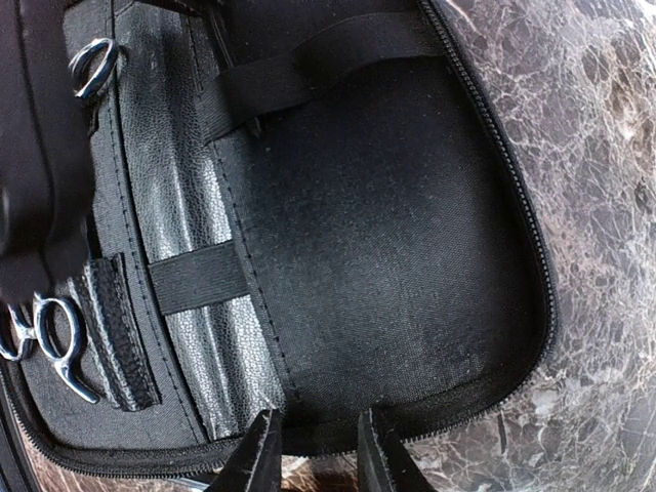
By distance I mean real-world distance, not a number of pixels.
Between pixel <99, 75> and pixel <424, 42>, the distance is 12 cm.
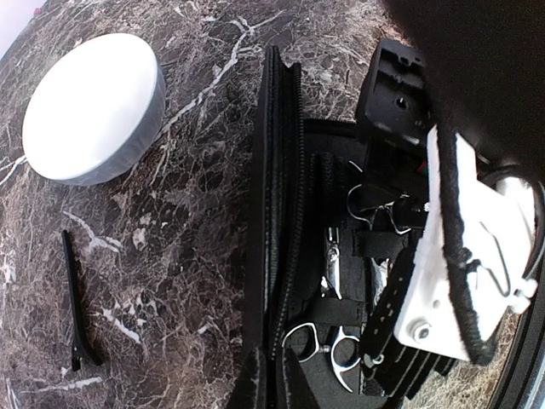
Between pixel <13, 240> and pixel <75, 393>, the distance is 15 cm.
